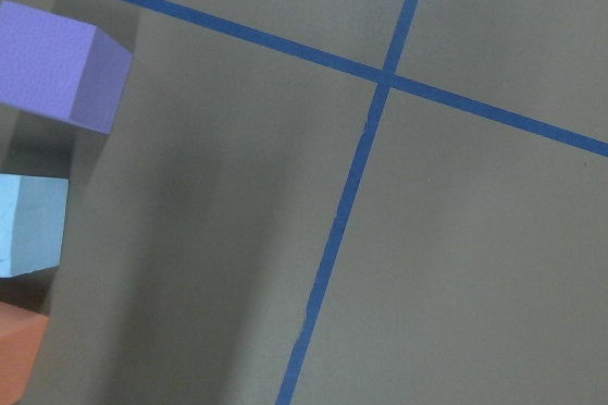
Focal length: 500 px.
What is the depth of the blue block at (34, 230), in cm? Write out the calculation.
Real span ≈ 6.4 cm
Endpoints: (34, 176), (34, 271)
Apparent span = 271 - 176 = 95 px
Distance from the camera = focal length · real span / apparent span = 500 · 6.4 / 95 = 33.7 cm
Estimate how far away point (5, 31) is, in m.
0.305
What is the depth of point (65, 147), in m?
0.363
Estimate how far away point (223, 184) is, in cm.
36.8
